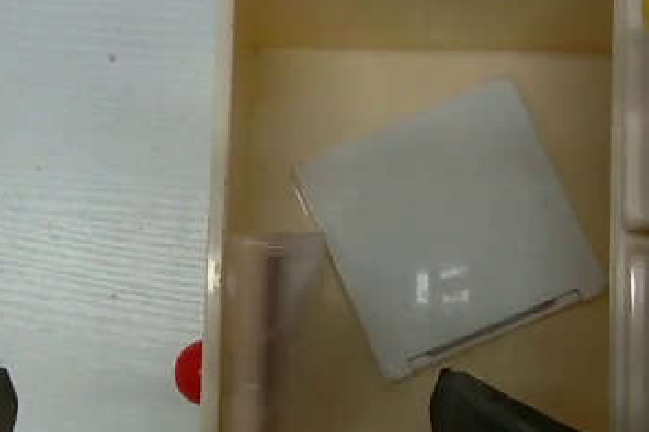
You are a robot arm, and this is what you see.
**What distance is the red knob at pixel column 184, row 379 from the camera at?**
205mm

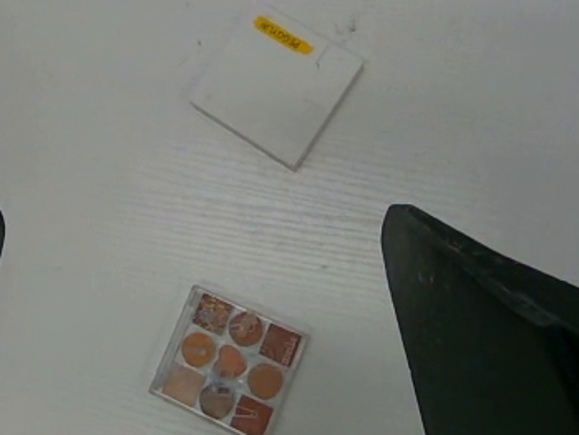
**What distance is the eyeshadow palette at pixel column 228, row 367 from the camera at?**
360mm

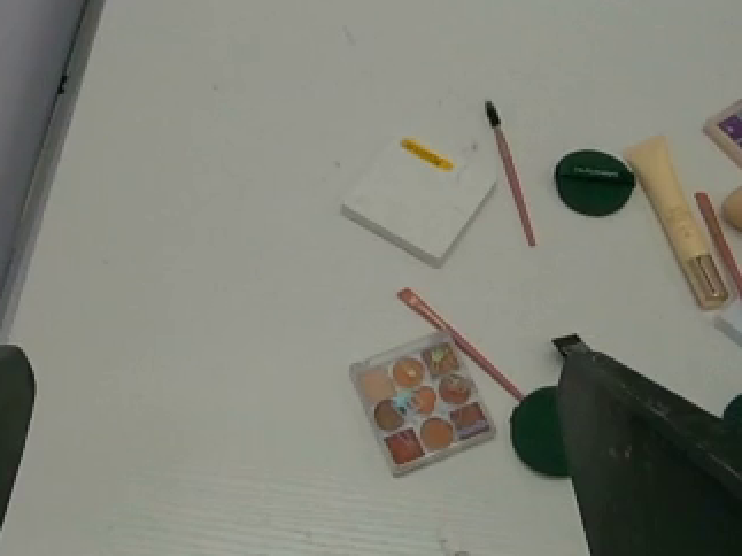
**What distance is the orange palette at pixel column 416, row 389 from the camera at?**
534mm

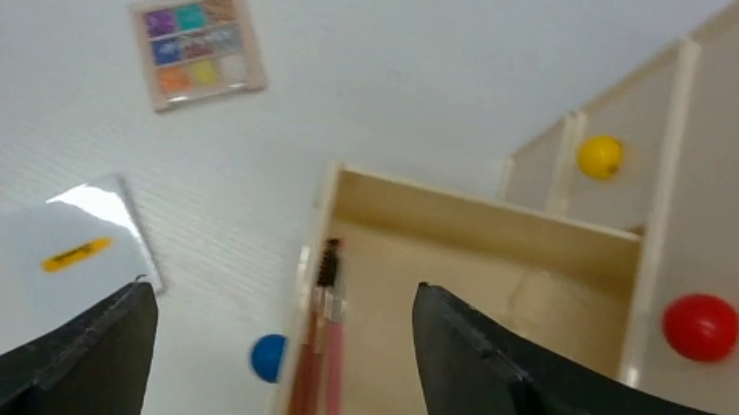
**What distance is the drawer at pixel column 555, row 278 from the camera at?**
284mm

